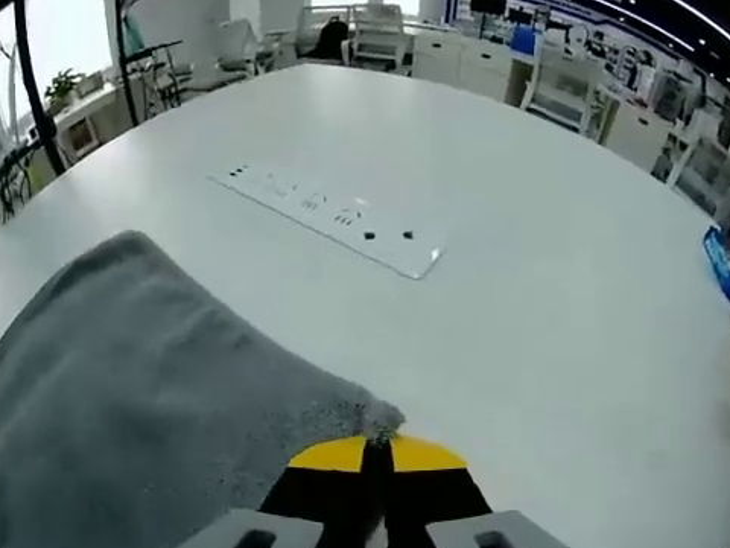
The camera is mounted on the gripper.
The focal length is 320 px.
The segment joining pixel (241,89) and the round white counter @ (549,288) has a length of 821 mm.
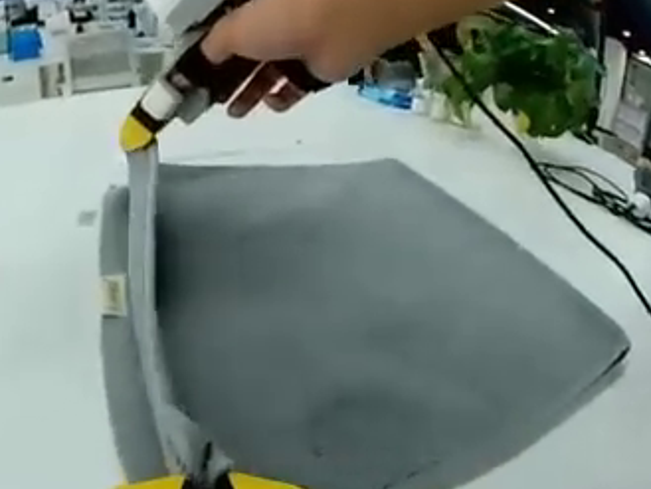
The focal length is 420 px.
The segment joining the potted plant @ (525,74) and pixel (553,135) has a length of 178 mm.
